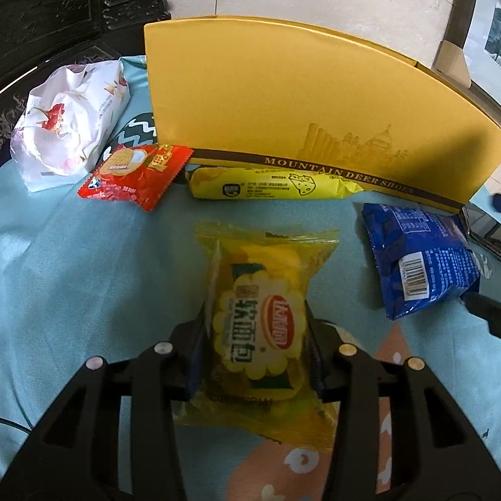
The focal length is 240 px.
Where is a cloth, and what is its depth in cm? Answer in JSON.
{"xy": [388, 343], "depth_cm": 11.9}
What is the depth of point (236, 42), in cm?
9.9
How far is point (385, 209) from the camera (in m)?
0.15
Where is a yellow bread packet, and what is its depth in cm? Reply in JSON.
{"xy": [265, 308], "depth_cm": 8.8}
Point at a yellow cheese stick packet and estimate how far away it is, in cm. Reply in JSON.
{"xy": [273, 184], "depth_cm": 15.5}
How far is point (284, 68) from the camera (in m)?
0.11
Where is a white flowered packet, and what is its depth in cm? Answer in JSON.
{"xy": [68, 116], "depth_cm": 14.6}
